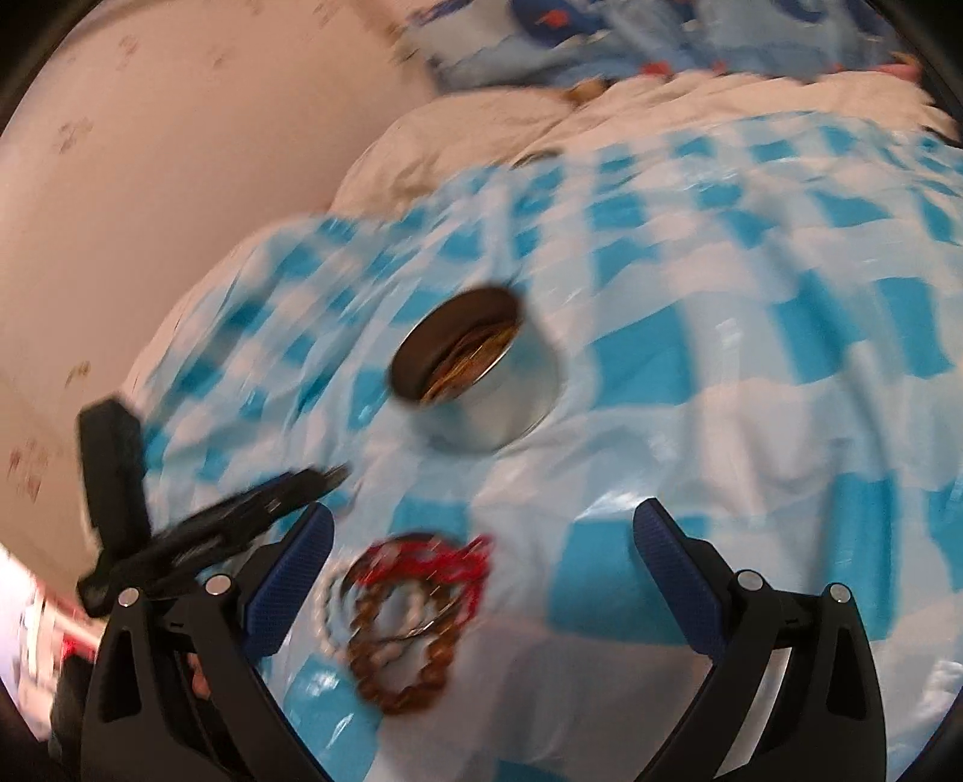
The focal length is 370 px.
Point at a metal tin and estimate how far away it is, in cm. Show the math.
Position in the image: (519, 384)
Endpoints: (412, 415), (542, 331)
Apparent span = √((542 - 412)² + (415 - 331)²) = 155 px
Real span ≈ 8.2 cm
Distance from the camera = focal length × real span / apparent span = 370 × 8.2 / 155 = 19.6 cm
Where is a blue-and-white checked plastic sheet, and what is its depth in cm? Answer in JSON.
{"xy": [747, 294], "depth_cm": 15.0}
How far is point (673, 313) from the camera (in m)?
0.170
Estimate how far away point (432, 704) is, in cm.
11.2
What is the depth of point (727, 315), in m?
0.146
